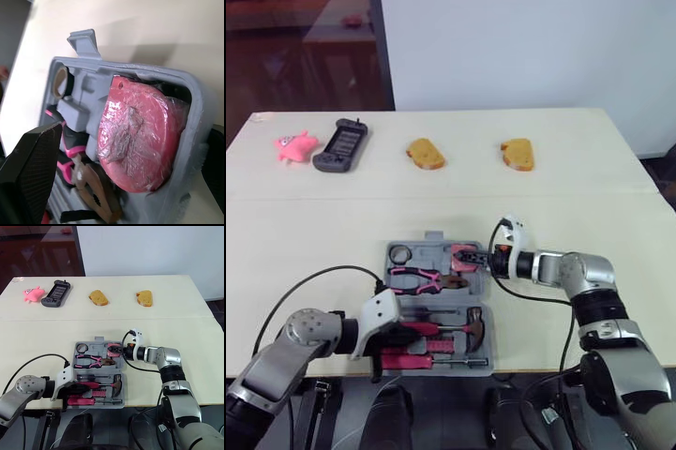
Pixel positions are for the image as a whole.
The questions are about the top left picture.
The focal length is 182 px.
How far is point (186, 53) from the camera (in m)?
0.108
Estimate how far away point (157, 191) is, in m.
0.084
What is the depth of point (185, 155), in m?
0.070
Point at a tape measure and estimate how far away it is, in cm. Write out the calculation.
Location: (138, 135)
Endpoints: (123, 189), (153, 85)
Size in the image = sqrt((153 - 123)^2 + (189 - 85)^2) = 108 px
Physical size: about 5.5 cm
Depth = focal length * physical size / size in the image = 182 * 5.5 / 108 = 9.3 cm
